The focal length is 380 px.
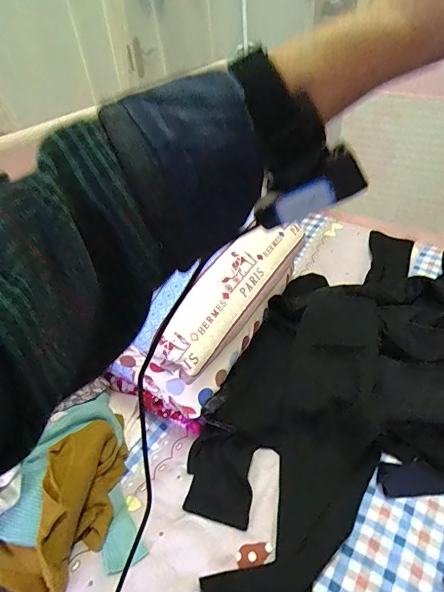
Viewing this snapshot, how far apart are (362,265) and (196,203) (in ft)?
4.298

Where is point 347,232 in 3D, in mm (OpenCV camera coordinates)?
(511, -258, 1545)

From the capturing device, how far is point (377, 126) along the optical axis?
1.363 metres

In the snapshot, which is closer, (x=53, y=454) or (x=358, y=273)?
(x=53, y=454)

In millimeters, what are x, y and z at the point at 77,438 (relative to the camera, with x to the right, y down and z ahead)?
(-310, 307, 818)

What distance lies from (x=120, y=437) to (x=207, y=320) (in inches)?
13.96

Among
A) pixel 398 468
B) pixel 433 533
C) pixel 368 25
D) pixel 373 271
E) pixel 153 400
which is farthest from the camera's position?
pixel 373 271

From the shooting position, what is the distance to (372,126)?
136.6 cm

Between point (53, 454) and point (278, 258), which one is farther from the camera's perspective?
point (278, 258)

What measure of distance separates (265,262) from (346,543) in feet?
2.111

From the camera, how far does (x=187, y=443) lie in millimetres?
919

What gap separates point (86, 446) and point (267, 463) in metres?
0.403

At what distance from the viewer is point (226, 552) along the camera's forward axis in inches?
29.38

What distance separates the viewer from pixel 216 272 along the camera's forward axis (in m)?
0.931

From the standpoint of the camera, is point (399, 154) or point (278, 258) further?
point (399, 154)

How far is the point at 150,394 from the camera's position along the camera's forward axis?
0.965 m

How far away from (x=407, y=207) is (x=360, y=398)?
0.910 m

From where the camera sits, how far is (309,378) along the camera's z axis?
0.944 meters

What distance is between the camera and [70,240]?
180mm

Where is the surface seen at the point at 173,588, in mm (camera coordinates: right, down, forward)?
(-89, 535, 695)

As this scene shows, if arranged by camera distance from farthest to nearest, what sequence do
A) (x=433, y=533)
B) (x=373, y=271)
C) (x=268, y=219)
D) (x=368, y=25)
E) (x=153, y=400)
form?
(x=373, y=271) → (x=153, y=400) → (x=433, y=533) → (x=268, y=219) → (x=368, y=25)

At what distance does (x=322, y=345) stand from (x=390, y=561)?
45.4 cm

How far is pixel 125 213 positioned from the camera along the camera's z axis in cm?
18.7
